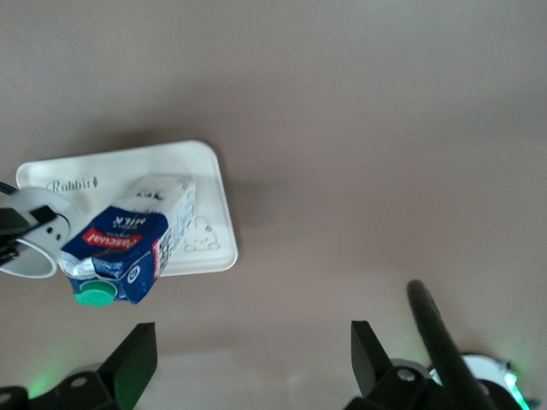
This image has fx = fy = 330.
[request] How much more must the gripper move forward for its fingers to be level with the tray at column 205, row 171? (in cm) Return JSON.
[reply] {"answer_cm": 32.3}
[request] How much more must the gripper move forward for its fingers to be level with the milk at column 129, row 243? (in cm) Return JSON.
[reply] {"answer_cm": 15.8}
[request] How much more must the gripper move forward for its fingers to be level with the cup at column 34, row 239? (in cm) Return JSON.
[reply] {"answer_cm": 19.4}
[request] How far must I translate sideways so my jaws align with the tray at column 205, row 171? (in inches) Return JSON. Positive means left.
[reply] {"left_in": 3.4}
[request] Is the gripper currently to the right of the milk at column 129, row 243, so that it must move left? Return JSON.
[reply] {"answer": true}
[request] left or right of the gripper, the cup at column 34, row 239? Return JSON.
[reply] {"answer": "left"}
